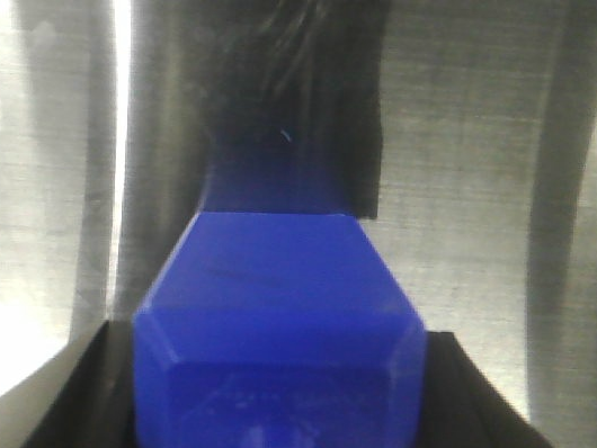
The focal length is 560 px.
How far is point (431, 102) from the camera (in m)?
0.133
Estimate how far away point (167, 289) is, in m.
0.091
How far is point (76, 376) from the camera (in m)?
0.092
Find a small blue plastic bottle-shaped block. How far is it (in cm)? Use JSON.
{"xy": [279, 340], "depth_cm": 8.0}
